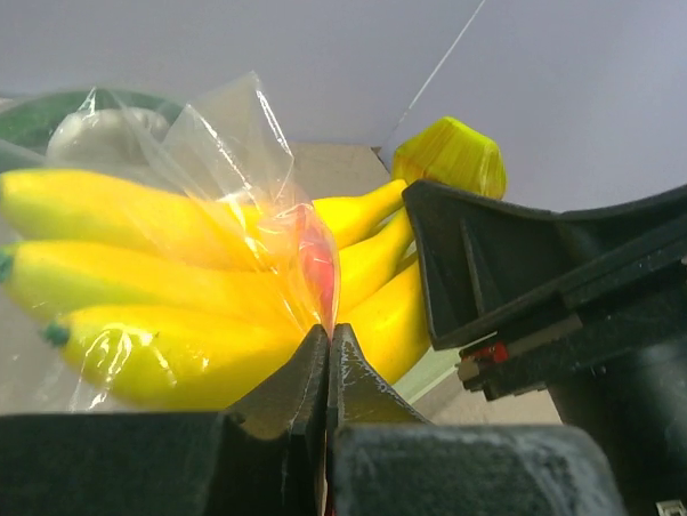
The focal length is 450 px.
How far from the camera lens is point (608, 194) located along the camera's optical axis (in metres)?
0.649

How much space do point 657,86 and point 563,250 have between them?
615 millimetres

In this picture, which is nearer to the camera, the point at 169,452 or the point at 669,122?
the point at 169,452

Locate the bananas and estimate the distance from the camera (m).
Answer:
(192, 291), 0.157 m

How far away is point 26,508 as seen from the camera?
29 millimetres

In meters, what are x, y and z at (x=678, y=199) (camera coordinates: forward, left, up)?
(0.114, -0.089, 0.016)

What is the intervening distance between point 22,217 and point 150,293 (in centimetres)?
5.2

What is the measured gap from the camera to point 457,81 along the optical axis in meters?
0.814

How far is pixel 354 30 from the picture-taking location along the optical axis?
0.680m

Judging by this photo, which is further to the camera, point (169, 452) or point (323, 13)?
point (323, 13)

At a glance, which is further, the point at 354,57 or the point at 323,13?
the point at 354,57

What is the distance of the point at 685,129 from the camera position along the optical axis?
57.1 centimetres

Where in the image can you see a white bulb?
(105, 136)

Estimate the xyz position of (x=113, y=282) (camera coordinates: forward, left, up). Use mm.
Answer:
(148, 76, -8)

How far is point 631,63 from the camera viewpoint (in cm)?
60.5

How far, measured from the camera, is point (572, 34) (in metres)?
0.657

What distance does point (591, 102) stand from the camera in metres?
0.650

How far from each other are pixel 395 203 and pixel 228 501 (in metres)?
0.185

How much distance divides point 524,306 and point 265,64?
0.612 m
